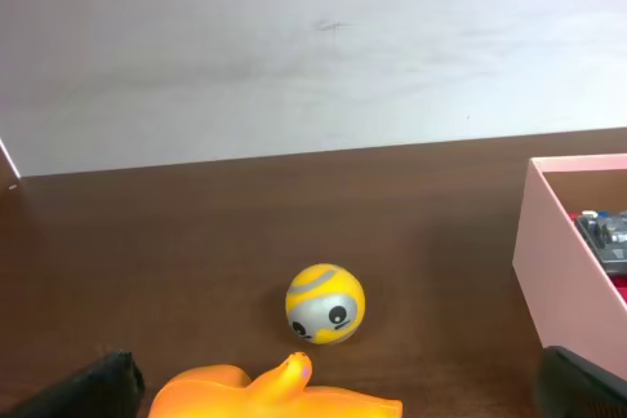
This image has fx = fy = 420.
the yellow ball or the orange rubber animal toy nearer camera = the orange rubber animal toy
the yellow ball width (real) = 5.7 centimetres
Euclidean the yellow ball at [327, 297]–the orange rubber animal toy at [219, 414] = 11.0 centimetres
